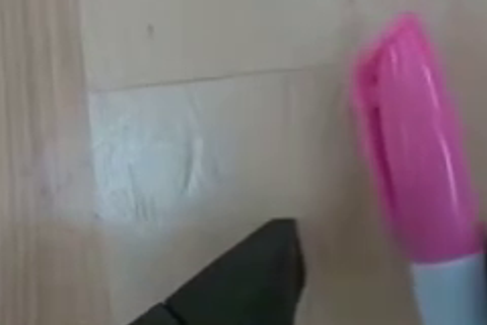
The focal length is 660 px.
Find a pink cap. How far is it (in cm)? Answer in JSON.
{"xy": [406, 122], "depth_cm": 9.3}
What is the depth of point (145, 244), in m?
0.103
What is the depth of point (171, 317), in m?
0.070
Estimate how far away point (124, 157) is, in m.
0.103
